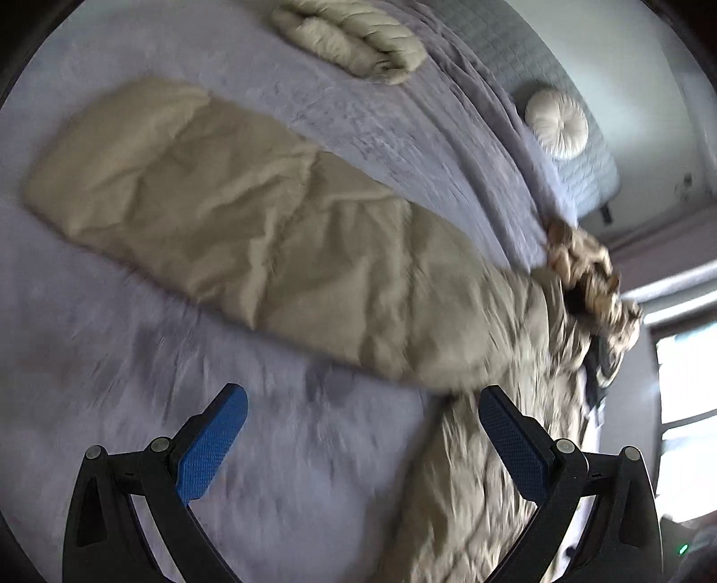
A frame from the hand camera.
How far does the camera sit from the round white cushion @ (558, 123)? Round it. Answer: 84 cm
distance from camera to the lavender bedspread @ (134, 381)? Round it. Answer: 9 cm
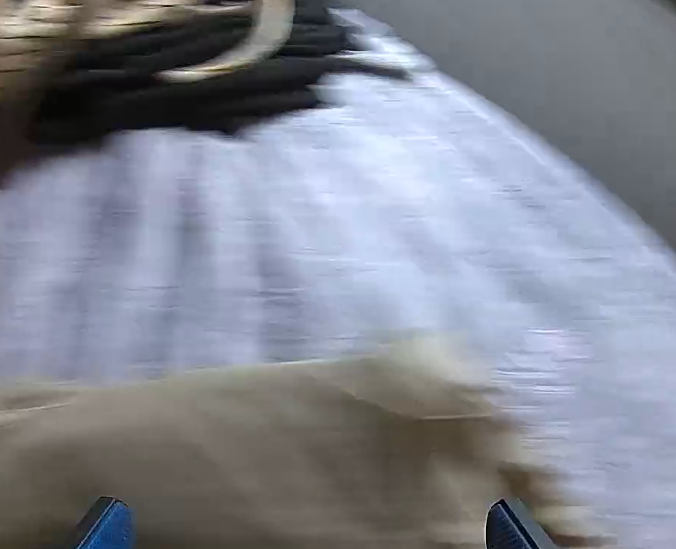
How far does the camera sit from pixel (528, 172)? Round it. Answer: 55 cm
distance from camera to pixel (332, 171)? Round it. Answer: 44 cm
